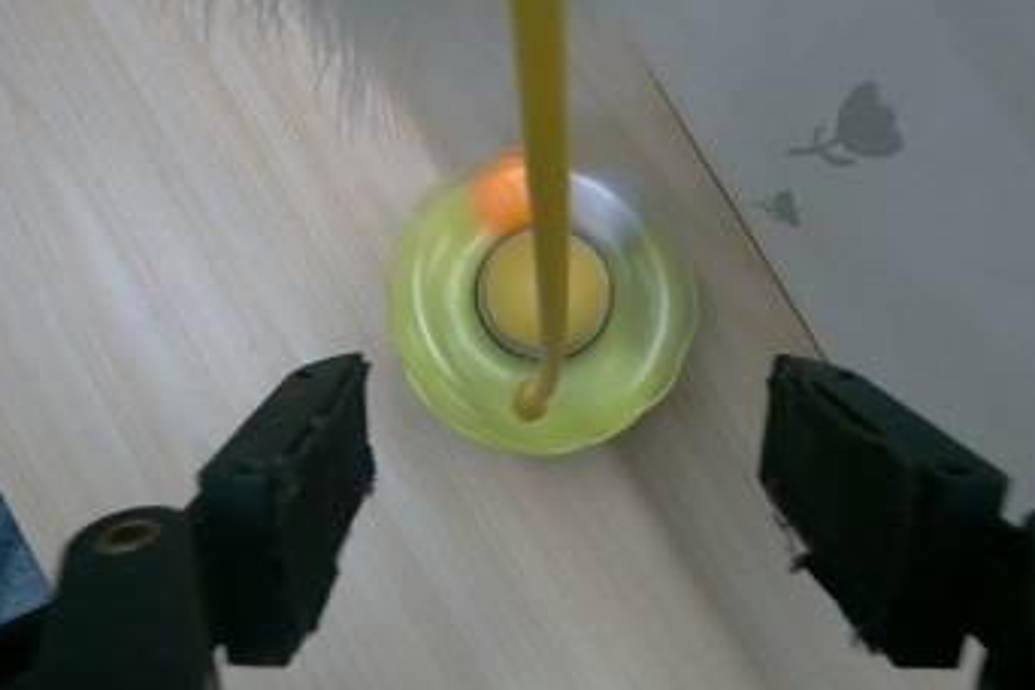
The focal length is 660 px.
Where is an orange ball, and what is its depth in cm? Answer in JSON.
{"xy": [500, 189], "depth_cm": 18.0}
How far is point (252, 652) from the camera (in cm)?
7.2
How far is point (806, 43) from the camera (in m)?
0.16
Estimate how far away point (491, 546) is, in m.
0.22
